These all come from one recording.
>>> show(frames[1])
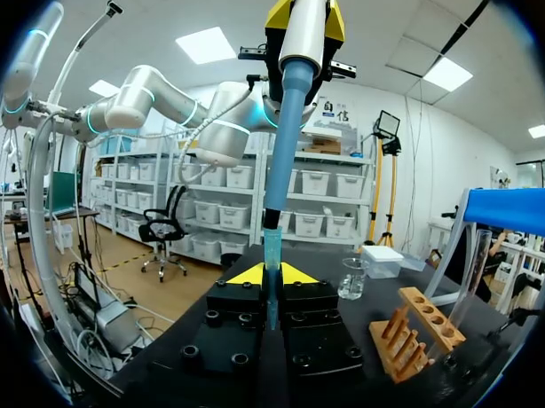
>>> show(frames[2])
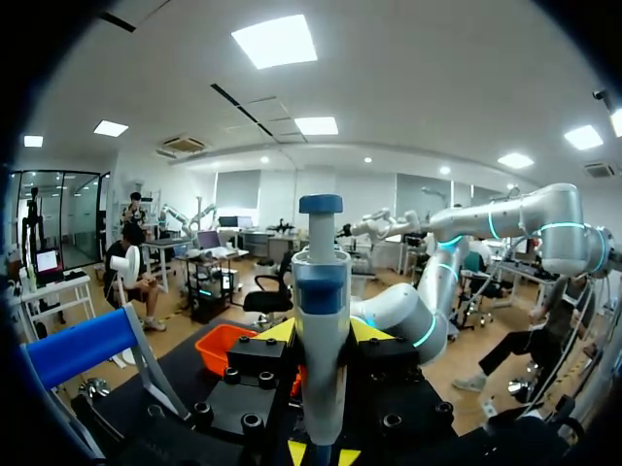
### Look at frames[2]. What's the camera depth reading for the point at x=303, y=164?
That's 4.81m.

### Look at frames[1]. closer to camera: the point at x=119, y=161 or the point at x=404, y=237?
I'd say the point at x=404, y=237.

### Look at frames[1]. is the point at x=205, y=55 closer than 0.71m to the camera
No

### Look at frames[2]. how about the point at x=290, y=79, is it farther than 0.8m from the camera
Yes

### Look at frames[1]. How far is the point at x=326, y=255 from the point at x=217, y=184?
roughly 1.58m

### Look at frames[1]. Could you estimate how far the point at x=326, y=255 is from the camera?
0.67m.

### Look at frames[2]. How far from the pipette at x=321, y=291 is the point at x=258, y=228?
~5.36m

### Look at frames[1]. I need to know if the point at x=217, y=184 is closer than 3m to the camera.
Yes

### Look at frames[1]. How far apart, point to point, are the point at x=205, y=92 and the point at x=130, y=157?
Approximately 1.75m.

